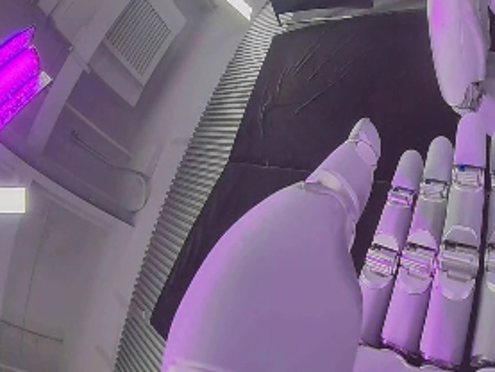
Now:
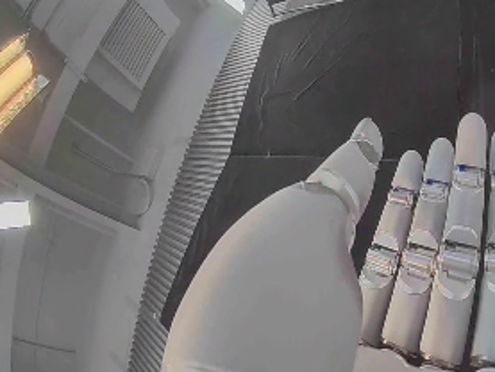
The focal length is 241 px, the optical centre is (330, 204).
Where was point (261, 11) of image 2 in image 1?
[267, 20]
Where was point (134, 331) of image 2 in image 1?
[123, 327]
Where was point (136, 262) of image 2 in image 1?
[129, 257]
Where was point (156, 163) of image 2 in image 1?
[154, 161]
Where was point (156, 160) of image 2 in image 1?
[154, 157]
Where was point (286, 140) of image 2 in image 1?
[285, 152]
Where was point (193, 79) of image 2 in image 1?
[196, 80]
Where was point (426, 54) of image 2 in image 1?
[428, 79]
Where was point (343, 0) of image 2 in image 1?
[350, 17]
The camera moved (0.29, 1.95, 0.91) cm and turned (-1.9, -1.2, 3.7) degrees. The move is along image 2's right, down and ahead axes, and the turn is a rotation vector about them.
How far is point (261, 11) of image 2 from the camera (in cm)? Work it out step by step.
In image 1: (267, 20)
Lens distortion: too large to triangulate
Depth by eye ~ 153.7 cm
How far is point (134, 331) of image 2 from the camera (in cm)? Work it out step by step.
In image 1: (123, 327)
Lens distortion: too large to triangulate
Depth by eye ~ 113.4 cm
